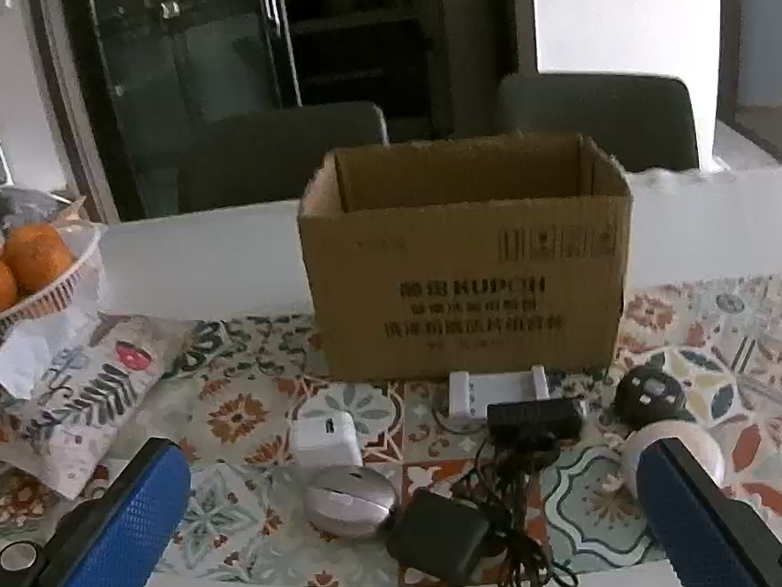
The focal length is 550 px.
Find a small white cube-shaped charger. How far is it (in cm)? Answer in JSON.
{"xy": [329, 439], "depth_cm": 33.9}
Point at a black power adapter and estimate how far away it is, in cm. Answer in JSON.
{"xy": [437, 534], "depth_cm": 28.7}
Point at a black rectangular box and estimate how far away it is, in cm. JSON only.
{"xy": [535, 417], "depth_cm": 35.5}
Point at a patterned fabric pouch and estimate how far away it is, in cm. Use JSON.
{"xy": [84, 404], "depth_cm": 37.2}
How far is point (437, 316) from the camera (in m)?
0.394
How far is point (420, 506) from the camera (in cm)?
30.2
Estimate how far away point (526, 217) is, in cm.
34.5
